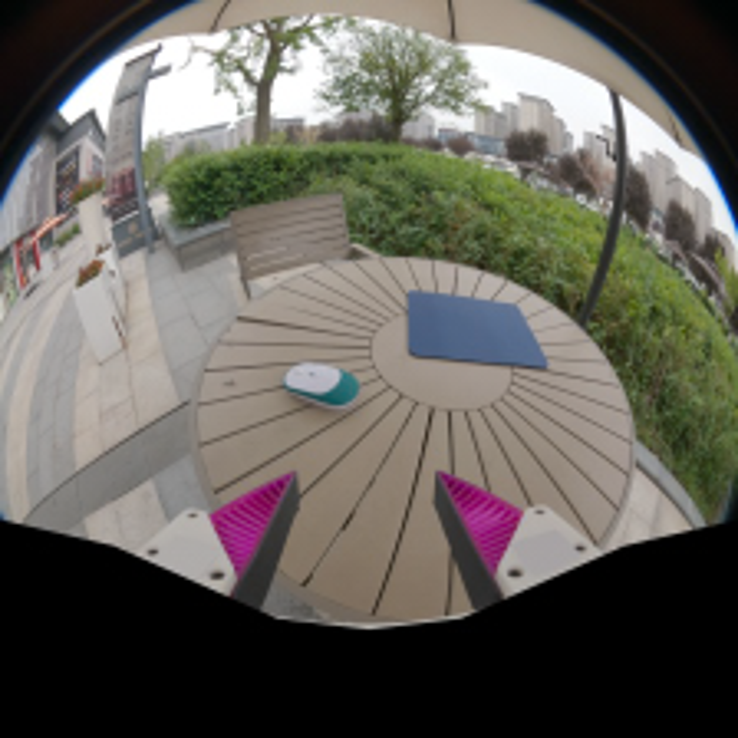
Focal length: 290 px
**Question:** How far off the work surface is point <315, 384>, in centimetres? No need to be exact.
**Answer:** 2

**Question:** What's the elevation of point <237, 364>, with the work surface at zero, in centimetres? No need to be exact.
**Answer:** 0

